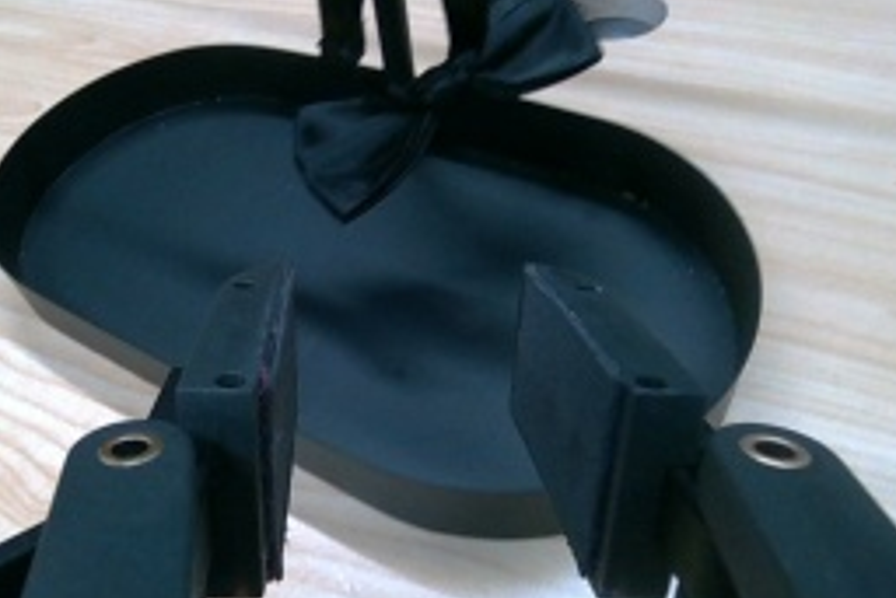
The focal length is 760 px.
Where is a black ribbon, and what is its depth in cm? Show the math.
Location: (365, 134)
Opposite edges: (307, 177), (574, 4)
Apparent size = √((574 - 307)² + (177 - 4)²) = 318 px
Real size ≈ 9.6 cm
Distance = focal length · real size / apparent size = 760 · 9.6 / 318 = 22.9 cm
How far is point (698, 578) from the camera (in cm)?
7.0
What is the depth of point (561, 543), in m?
0.206
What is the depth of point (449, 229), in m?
0.287
